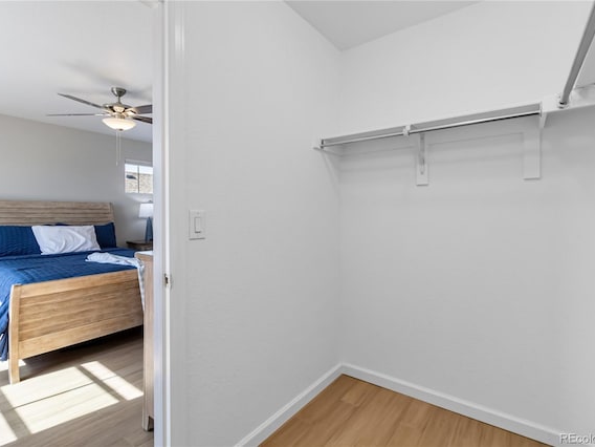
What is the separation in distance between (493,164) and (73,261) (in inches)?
148

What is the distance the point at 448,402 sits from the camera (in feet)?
6.31

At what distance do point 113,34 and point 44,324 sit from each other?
2223 mm

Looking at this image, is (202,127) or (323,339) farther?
(323,339)

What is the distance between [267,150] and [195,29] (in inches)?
24.5

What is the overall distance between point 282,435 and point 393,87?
7.13ft

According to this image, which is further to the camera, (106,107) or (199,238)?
(106,107)

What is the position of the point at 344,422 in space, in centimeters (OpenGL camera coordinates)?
(26, -111, -181)

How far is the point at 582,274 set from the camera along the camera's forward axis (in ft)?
5.15

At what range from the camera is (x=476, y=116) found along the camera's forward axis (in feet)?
5.26

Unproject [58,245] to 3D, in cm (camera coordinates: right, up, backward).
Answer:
(-292, -26, -387)

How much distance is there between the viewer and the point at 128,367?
252 centimetres

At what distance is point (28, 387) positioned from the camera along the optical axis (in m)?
2.22

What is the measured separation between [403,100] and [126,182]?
4.73 metres

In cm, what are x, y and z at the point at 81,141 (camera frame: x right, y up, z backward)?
(-318, 121, -467)

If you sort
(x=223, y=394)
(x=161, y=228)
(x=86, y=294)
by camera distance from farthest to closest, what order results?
(x=86, y=294), (x=223, y=394), (x=161, y=228)

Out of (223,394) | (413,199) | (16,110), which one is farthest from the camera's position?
(16,110)

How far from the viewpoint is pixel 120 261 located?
3181 millimetres

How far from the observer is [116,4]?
1.96 metres

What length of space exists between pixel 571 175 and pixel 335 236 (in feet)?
4.32

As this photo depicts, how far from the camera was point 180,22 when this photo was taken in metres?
1.26

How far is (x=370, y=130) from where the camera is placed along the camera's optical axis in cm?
188

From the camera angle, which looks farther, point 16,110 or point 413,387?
point 16,110
